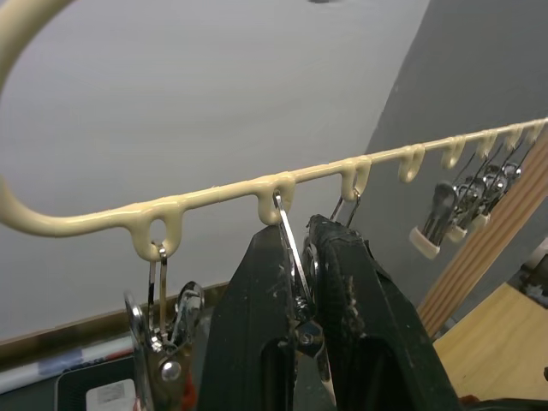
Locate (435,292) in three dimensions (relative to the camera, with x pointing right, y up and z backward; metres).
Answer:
(0.237, -0.130, -0.487)

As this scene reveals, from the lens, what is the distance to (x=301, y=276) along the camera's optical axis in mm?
82

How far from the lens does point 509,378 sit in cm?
38.8

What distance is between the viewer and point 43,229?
0.244 ft

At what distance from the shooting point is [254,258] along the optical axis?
7.8 centimetres

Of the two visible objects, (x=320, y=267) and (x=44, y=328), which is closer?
(x=320, y=267)

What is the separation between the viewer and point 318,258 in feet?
0.267

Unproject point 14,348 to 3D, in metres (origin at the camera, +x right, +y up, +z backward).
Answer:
(-0.622, -0.351, -0.812)

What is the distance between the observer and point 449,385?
5.6 centimetres

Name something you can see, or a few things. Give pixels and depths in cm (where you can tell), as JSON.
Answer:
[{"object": "clip hanger", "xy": [274, 183]}, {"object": "silver metal clip", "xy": [295, 258], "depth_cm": 8.4}]

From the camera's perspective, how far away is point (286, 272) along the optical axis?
0.071 meters

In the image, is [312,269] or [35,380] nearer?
[312,269]

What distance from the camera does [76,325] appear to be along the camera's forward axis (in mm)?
877

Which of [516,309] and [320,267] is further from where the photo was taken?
[516,309]

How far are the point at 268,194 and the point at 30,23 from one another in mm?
63

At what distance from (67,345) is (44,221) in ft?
3.373

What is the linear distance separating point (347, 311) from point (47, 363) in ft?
3.395
